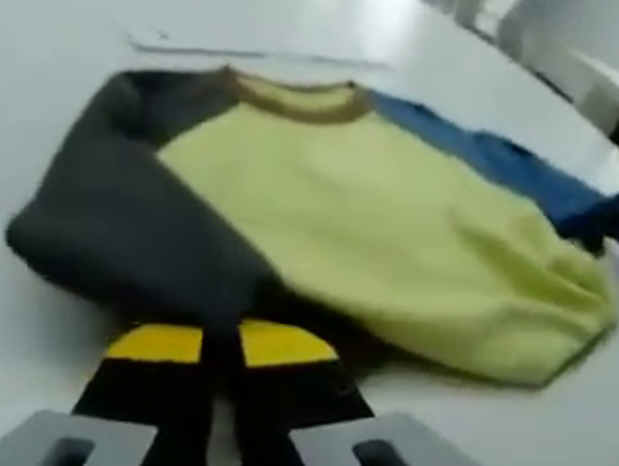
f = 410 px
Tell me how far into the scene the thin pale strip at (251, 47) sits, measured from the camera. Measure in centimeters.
Close to 36.8 centimeters.

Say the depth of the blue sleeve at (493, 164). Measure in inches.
About 13.6 inches.

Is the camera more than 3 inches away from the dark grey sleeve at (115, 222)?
yes

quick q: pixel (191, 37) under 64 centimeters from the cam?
yes

